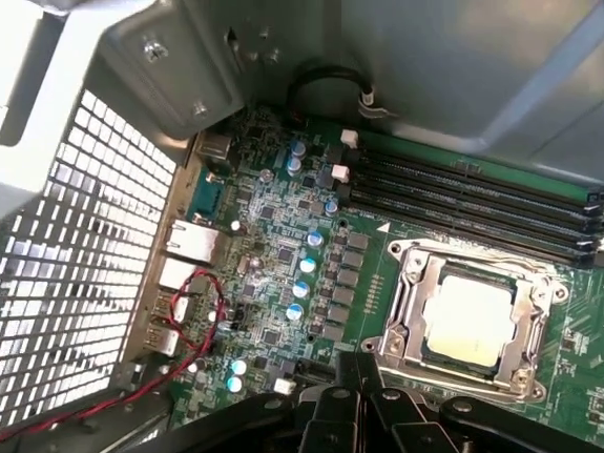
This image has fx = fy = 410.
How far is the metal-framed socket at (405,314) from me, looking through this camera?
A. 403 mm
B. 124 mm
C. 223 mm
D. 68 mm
C.

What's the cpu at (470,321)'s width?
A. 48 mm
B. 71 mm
A.

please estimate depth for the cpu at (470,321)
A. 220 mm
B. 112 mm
A.

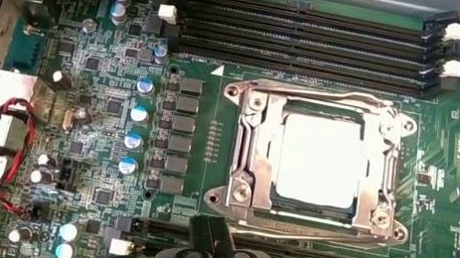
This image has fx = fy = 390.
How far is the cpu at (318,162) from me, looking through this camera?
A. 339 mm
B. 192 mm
B.

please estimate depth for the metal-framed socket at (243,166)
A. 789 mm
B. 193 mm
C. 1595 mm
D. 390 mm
B.

